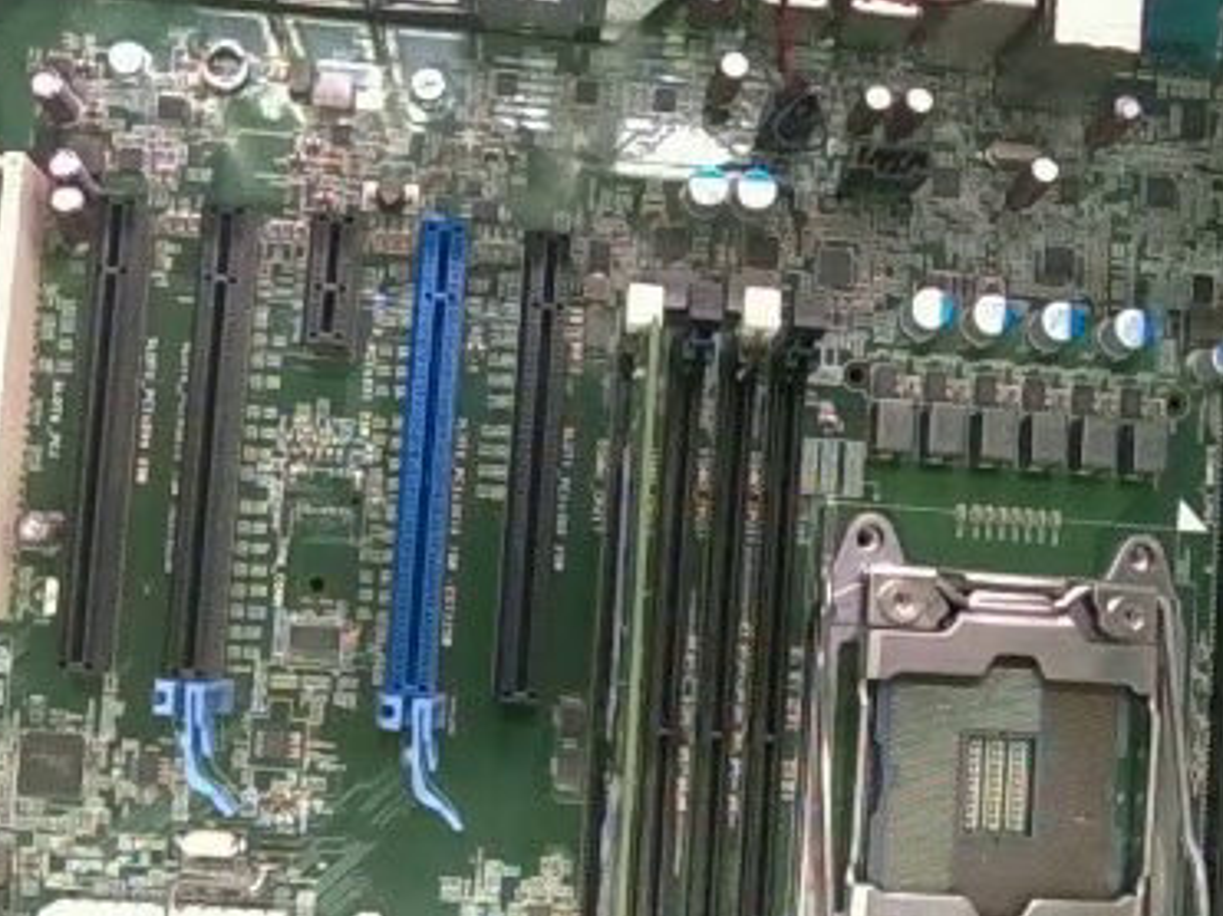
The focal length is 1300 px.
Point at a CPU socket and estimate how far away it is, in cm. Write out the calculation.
Position in the image: (990, 818)
Edges: (807, 777), (1189, 791)
Apparent size = sqrt((1189 - 807)^2 + (791 - 777)^2) = 382 px
Real size ≈ 7.8 cm
Distance = focal length * real size / apparent size = 1300 * 7.8 / 382 = 26.5 cm
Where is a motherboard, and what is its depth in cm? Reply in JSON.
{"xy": [565, 538], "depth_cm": 25.5}
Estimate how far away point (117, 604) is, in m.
0.248
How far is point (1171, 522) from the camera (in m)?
0.264
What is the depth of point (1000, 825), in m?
0.256
